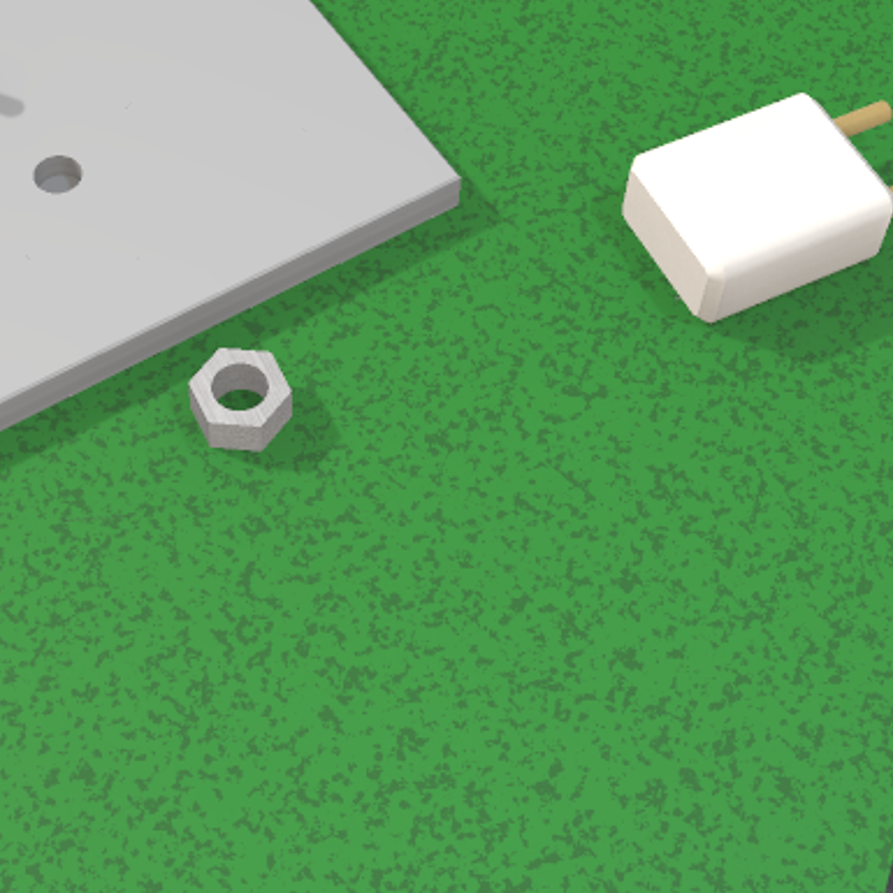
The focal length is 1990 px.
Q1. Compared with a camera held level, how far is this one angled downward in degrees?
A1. approx. 58°

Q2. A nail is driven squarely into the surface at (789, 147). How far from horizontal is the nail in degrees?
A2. approx. 90°

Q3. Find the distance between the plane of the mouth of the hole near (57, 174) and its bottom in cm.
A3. approx. 0.6 centimetres

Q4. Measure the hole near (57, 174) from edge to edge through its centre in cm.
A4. approx. 0.9 centimetres

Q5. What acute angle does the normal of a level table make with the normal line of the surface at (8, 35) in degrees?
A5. approx. 0°

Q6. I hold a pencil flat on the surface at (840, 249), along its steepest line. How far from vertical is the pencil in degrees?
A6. approx. 0°

